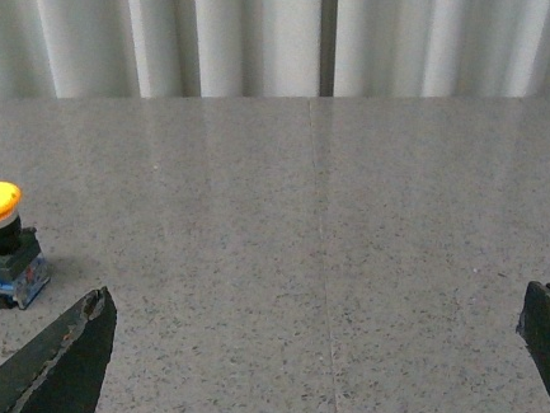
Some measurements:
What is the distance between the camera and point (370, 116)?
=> Point (370, 116) appears at a camera distance of 60.5 cm.
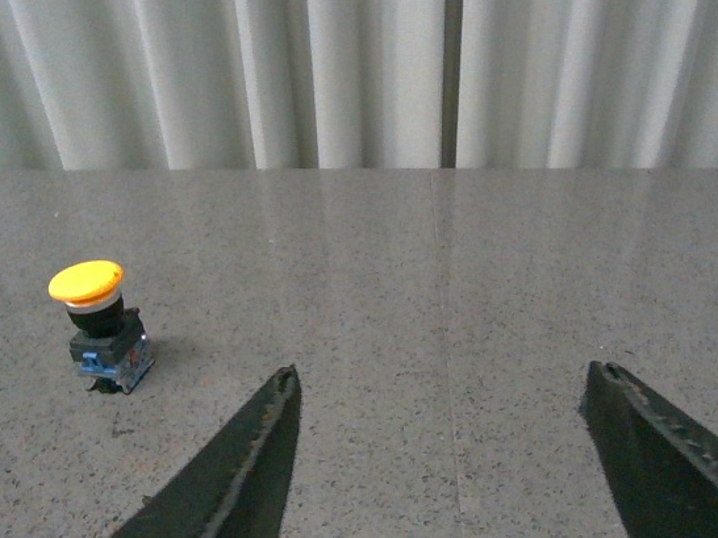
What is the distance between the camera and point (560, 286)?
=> Point (560, 286) appears at a camera distance of 41.8 cm.
